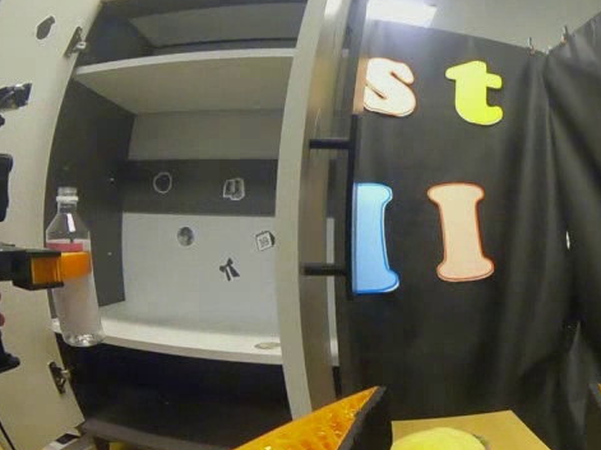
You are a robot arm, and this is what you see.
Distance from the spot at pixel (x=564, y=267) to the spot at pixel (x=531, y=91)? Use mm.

approximately 657 mm

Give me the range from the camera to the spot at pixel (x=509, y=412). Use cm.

approximately 88.2 cm

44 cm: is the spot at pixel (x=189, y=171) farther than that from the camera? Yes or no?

yes

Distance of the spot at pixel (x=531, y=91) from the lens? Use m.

approximately 1.073 m

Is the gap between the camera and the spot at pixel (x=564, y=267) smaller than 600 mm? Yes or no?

no

